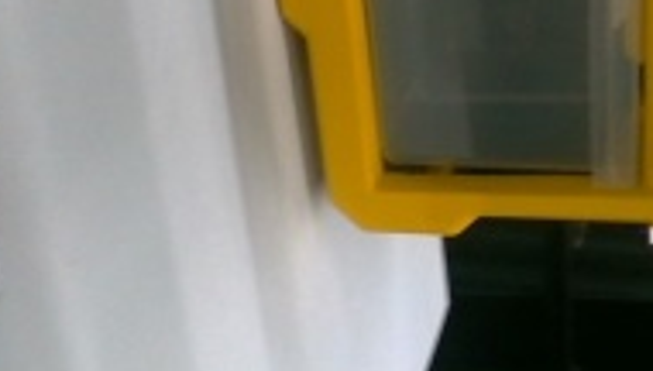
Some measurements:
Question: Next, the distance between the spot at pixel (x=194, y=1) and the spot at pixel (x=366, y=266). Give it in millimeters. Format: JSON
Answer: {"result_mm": 174}

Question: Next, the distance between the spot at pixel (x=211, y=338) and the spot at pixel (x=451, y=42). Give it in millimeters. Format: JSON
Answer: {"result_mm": 114}

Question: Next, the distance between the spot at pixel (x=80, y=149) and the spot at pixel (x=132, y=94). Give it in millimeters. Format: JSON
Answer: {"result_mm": 21}

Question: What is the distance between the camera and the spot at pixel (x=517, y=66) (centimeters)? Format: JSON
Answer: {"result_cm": 23.0}

